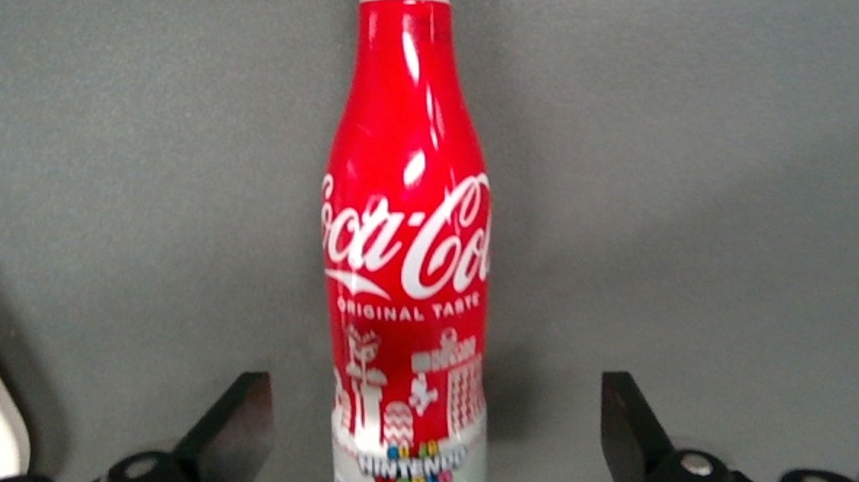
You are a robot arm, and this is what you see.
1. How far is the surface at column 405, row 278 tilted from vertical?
About 87°.
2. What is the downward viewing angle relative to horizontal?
About 75°.
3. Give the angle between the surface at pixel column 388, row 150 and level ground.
About 19°.
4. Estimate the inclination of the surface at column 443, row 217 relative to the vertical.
About 65°.
